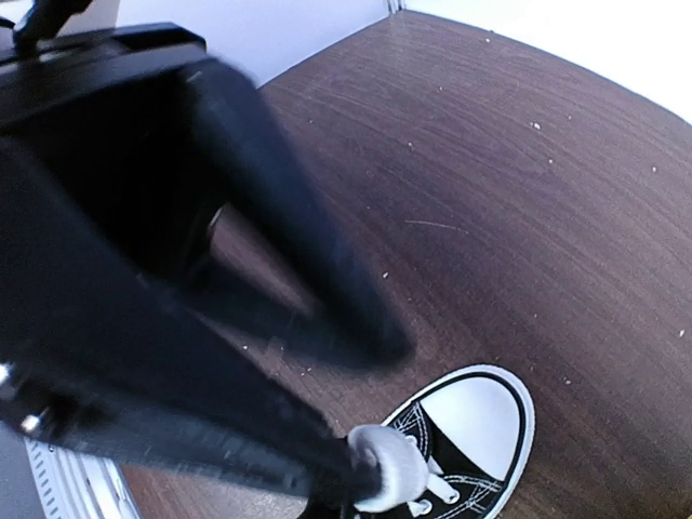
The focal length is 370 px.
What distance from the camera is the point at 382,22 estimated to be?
548 mm

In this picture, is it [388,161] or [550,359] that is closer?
[550,359]

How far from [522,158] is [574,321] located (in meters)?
0.17

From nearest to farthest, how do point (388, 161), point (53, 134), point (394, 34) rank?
point (53, 134) < point (388, 161) < point (394, 34)

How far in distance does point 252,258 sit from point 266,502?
206mm

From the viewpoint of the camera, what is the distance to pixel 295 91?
1.526 ft

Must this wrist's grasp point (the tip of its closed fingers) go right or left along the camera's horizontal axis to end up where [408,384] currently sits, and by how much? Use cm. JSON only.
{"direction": "right", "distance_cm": 3.7}

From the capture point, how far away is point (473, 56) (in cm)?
43.7

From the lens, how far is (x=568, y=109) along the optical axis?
34.8 cm

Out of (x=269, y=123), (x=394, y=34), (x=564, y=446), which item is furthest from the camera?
(x=394, y=34)

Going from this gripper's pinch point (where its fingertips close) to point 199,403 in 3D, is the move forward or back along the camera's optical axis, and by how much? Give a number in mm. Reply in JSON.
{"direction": "back", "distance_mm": 52}

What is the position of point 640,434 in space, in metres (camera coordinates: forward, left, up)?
(0.177, -0.199, -0.122)

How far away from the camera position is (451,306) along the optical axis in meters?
0.26

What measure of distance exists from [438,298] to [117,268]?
0.822ft

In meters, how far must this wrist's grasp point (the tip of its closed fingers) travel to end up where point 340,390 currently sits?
0.16

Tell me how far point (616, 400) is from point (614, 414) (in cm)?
1.0

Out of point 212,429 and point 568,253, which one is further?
point 568,253

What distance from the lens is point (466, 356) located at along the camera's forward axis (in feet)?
0.79

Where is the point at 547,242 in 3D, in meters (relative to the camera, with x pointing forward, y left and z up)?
(0.271, -0.160, 0.012)

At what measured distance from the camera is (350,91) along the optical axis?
17.18 inches

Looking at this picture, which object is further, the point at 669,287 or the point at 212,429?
the point at 669,287

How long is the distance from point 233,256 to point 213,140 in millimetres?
281

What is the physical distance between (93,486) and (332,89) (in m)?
0.53

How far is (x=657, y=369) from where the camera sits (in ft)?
0.64

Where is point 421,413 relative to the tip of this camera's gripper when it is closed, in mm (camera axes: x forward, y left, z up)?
(101, -38, -34)

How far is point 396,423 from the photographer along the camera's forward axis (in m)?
0.20

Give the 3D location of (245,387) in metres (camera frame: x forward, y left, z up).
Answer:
(0.046, 0.014, -0.017)
